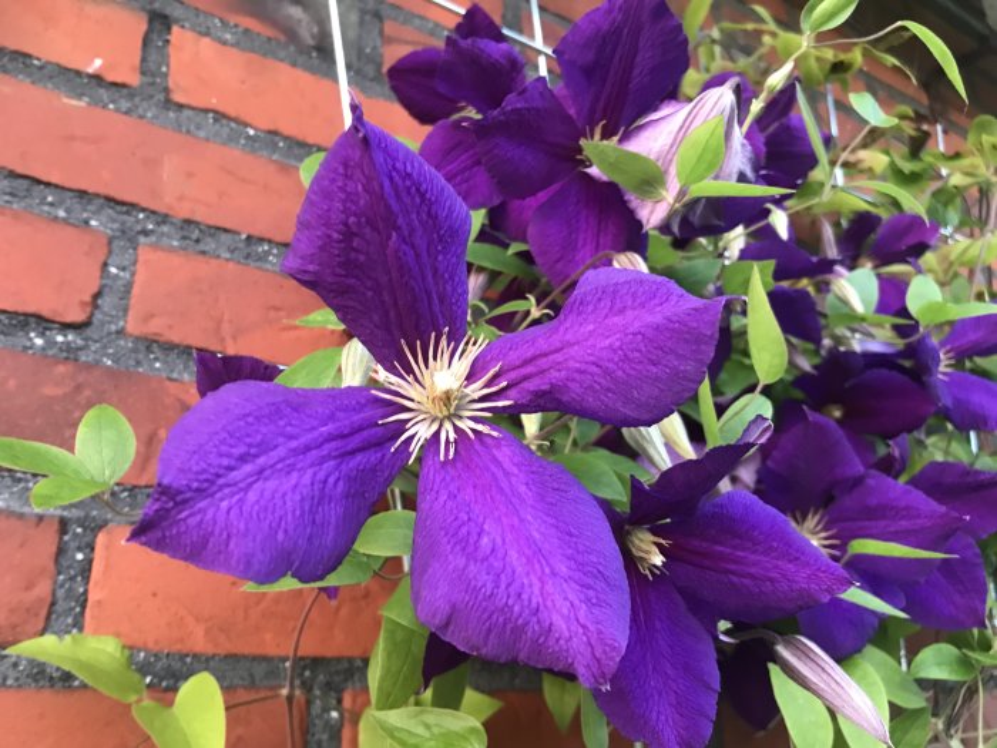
object width the flower center near (x=439, y=393) - 2.8 cm
the clematis petal near (x=269, y=479) aperture needed - 4.2 cm
the purple clematis flower near (x=435, y=398) est. width - 9.7 cm
camera-to-unopened bud near (x=829, y=683) distance - 33.9 cm
the green leaf near (x=89, y=661) end-to-end length - 3.3 cm
length estimate for the clematis petal near (x=269, y=479) - 5.9 cm
